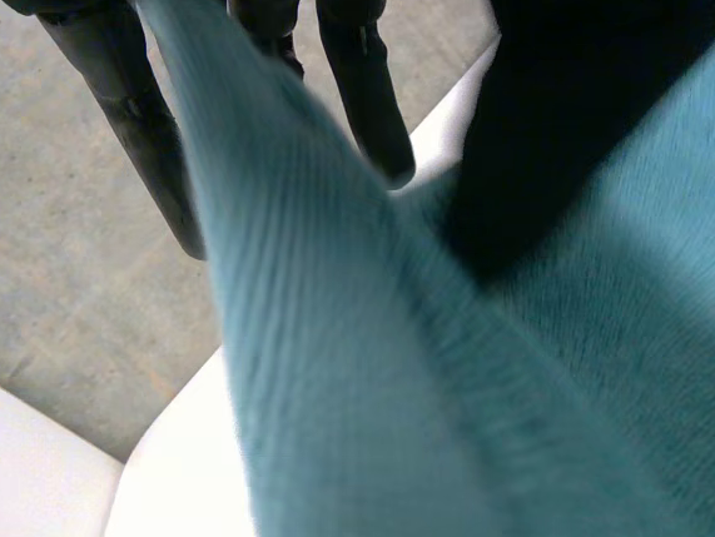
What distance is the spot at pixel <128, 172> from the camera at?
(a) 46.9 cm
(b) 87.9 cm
(a)

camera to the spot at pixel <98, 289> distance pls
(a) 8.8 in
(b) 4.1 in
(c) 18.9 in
(c)

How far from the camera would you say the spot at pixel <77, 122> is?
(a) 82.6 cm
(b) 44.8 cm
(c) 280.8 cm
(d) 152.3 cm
(b)

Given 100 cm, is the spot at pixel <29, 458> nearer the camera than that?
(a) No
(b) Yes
(b)

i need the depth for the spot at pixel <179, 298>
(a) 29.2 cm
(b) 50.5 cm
(b)

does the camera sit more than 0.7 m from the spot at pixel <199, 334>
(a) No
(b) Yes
(a)

